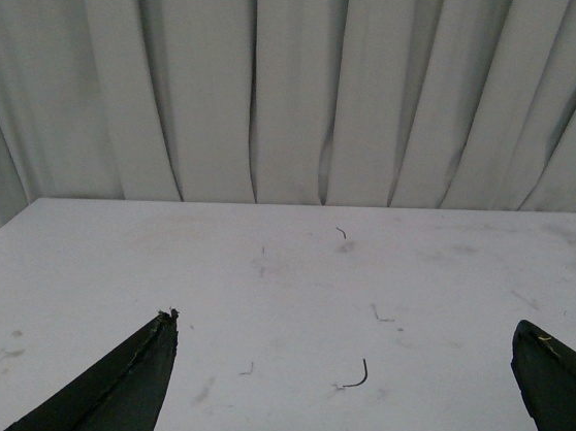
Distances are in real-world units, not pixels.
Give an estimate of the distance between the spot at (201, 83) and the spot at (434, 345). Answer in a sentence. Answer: A straight line from the spot at (201, 83) to the spot at (434, 345) would be 0.450 m long.
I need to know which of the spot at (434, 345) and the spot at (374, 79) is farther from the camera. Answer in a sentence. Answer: In terms of distance to the camera, between the spot at (434, 345) and the spot at (374, 79) the larger belongs to the spot at (374, 79).
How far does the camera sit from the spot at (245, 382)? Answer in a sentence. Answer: The depth of the spot at (245, 382) is 0.387 m.
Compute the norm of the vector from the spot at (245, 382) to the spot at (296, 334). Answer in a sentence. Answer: The estimated distance from the spot at (296, 334) to the spot at (245, 382) is 0.080 m.
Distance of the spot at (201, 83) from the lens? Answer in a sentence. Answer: By my estimate, the spot at (201, 83) is 0.580 m from the camera.
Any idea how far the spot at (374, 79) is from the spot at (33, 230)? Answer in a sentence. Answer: Measured in 3D, the distance from the spot at (374, 79) to the spot at (33, 230) is 0.539 m.
